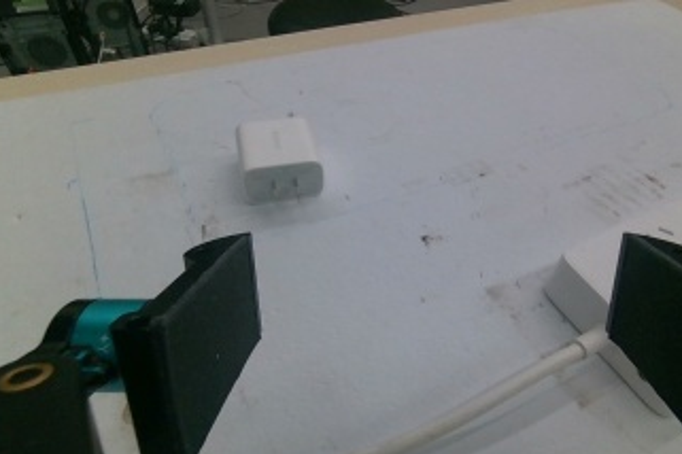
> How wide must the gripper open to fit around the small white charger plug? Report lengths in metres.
approximately 0.042 meters
